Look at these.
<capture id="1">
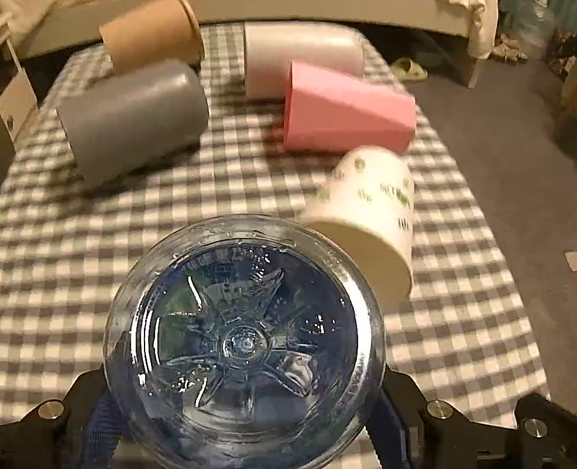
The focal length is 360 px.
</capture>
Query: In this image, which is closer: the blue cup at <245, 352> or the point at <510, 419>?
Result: the blue cup at <245, 352>
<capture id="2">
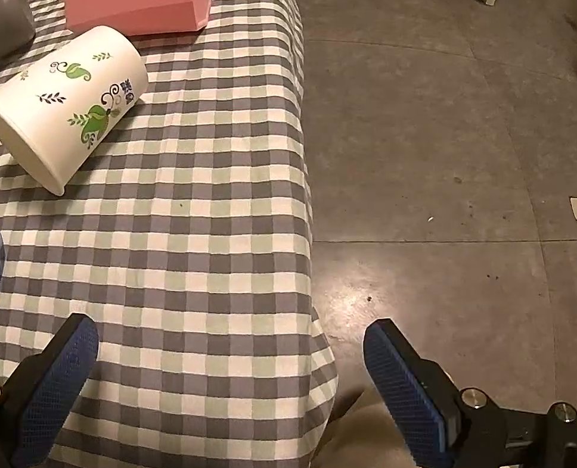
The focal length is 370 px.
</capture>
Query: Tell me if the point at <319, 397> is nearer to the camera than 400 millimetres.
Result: yep
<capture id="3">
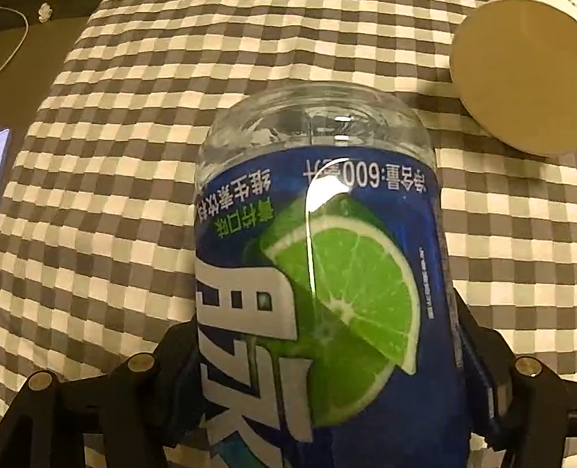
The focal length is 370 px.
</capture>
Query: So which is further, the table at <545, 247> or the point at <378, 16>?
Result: the point at <378, 16>
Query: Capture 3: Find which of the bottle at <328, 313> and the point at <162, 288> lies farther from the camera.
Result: the point at <162, 288>
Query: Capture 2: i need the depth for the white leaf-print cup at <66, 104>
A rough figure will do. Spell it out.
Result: one hundred forty-two millimetres
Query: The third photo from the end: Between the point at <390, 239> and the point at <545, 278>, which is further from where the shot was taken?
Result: the point at <545, 278>
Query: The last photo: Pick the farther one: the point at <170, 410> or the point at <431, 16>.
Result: the point at <431, 16>
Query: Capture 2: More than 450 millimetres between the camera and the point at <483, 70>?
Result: yep
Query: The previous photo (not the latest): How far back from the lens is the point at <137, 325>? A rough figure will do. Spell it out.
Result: one hundred fifty-six millimetres
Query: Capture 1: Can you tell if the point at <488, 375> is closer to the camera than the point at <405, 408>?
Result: nope
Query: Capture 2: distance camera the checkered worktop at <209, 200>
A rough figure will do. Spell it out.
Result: one hundred eighty-one millimetres
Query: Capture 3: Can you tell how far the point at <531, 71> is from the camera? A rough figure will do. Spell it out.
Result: one hundred six millimetres
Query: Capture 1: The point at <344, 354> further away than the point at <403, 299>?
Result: nope
